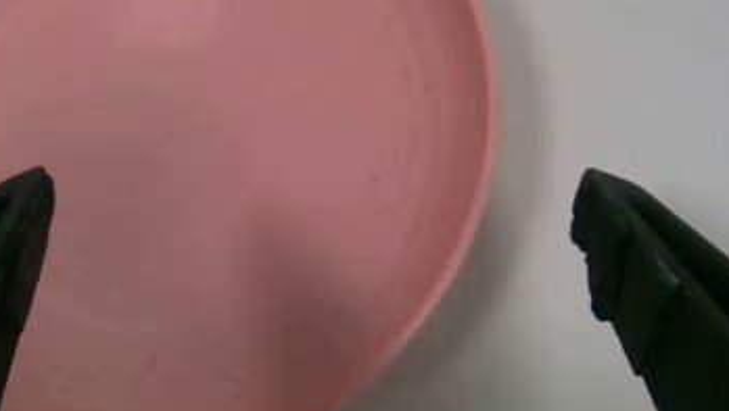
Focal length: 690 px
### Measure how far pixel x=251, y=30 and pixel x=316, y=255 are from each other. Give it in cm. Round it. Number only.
7

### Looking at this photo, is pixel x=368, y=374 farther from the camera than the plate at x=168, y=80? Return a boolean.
false

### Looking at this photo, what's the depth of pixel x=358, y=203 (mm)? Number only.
166

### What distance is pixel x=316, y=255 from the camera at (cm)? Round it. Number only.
17

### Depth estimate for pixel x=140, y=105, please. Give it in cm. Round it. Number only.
18

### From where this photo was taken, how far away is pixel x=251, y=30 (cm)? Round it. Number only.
18

